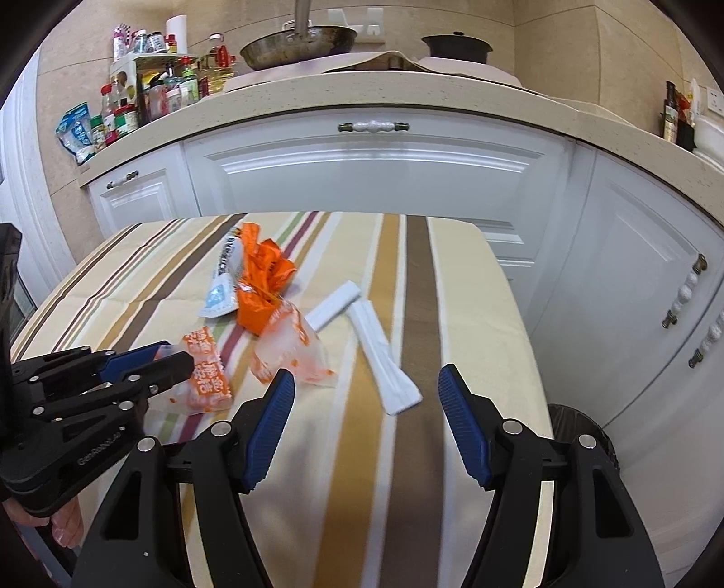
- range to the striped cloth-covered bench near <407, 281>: 25.9 centimetres.
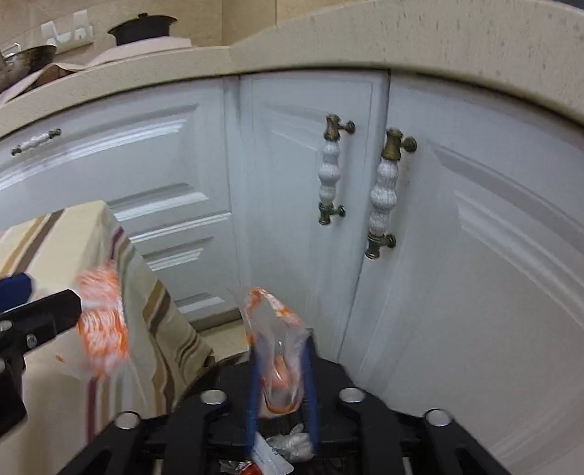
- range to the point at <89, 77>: 34.7 centimetres.
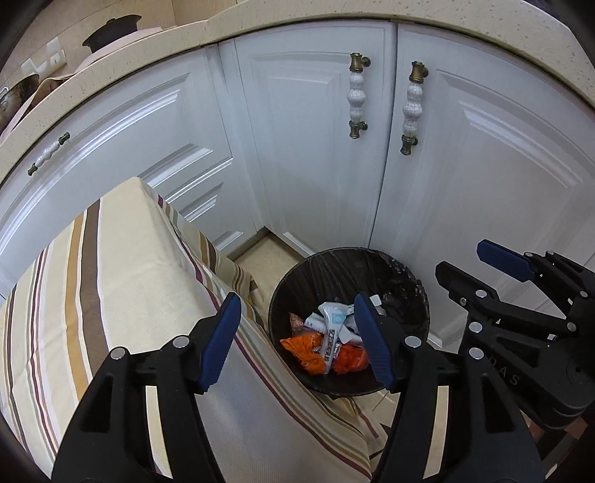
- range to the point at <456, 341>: 39.8 centimetres.
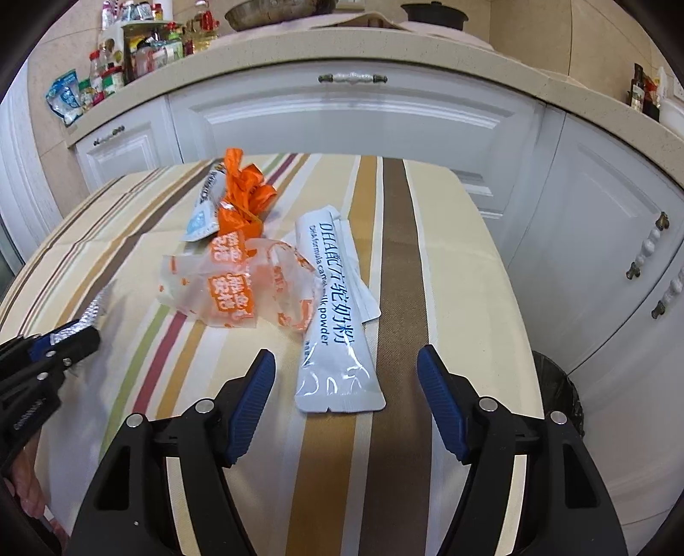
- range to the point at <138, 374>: 12.3 centimetres.
